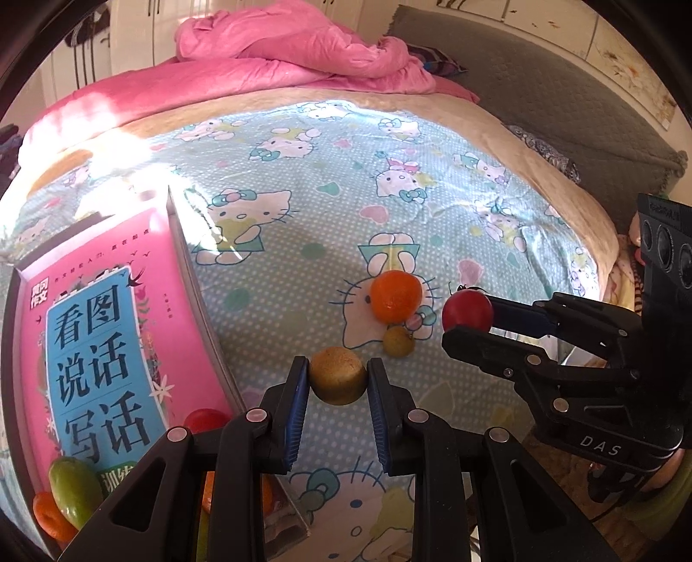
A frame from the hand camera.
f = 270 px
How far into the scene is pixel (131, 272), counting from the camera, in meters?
0.174 meters.
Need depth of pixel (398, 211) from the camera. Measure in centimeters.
28.4 centimeters, roughly.
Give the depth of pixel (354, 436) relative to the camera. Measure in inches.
6.1 inches from the camera.
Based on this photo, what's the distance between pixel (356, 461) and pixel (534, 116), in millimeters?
Straight line: 1539 millimeters.
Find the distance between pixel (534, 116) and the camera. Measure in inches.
It's about 32.6 inches away.
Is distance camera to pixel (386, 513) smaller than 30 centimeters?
yes
